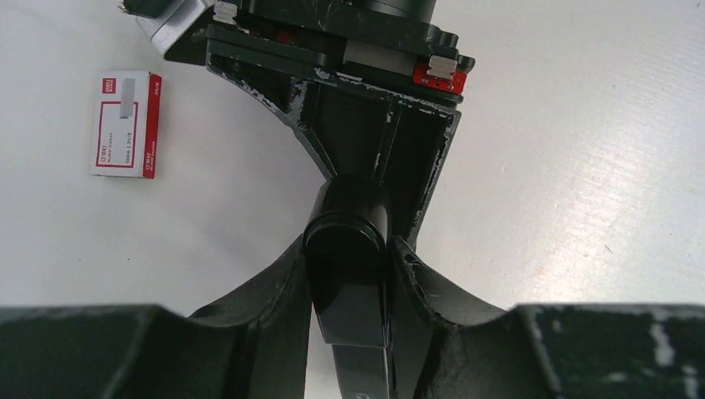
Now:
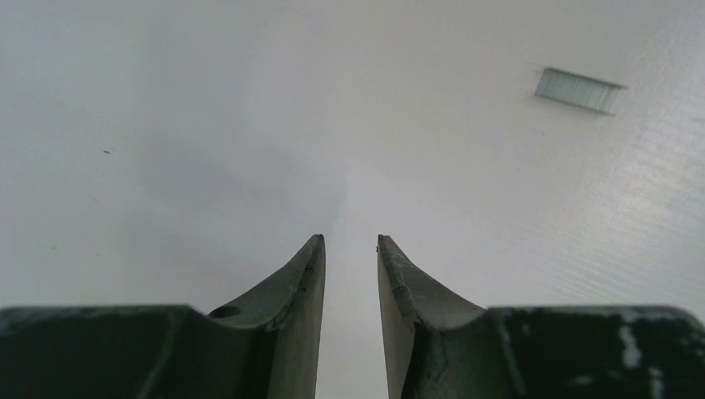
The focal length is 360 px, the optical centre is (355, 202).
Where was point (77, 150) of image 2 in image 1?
out of view
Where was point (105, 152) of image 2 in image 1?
out of view
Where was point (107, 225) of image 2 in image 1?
out of view
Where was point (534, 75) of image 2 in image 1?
out of view
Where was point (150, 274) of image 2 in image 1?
out of view
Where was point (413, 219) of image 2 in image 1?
out of view
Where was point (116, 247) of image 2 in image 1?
out of view
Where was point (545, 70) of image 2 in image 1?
out of view
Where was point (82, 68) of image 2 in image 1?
out of view
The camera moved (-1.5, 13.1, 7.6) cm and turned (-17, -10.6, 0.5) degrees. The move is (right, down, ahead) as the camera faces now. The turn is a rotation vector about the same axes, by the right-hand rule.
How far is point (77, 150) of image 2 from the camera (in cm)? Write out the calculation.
In image 1: out of view, so can't triangulate
Depth ≈ 25.8 cm
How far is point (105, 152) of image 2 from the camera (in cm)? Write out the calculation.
In image 1: out of view, so can't triangulate
Depth ≈ 25.1 cm
